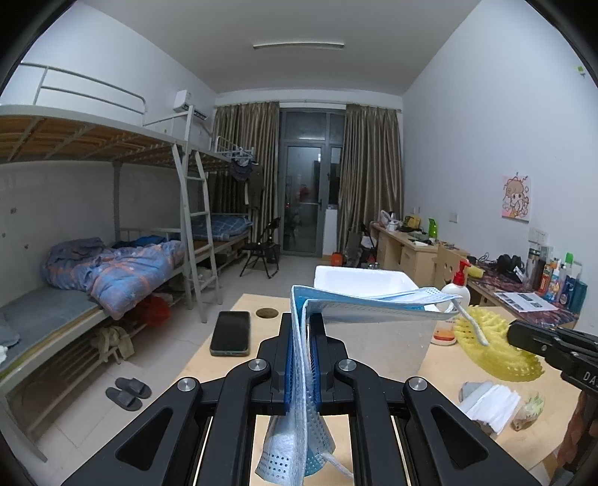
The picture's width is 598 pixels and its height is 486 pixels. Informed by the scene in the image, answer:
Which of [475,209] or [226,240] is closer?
[475,209]

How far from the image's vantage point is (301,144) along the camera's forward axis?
11.899 feet

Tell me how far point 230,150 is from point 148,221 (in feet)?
6.167

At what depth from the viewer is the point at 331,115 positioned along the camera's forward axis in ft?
11.262

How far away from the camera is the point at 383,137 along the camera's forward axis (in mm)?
3286

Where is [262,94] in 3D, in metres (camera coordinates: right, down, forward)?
(-0.677, -2.938, 3.285)

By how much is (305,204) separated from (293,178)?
0.498 metres

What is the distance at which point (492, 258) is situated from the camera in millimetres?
1285

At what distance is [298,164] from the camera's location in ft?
12.229

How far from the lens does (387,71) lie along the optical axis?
2375 millimetres

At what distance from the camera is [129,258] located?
112.5 cm

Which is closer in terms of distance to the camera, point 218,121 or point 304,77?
point 304,77

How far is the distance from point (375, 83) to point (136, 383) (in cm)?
458.0

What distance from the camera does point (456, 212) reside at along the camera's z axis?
1.862 metres

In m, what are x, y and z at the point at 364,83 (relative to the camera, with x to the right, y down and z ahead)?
(1.055, -2.911, 2.866)

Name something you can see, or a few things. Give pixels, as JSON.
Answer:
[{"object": "blue face mask", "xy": [359, 299]}]

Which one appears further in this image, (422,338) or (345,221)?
(345,221)

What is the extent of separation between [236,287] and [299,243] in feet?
5.772
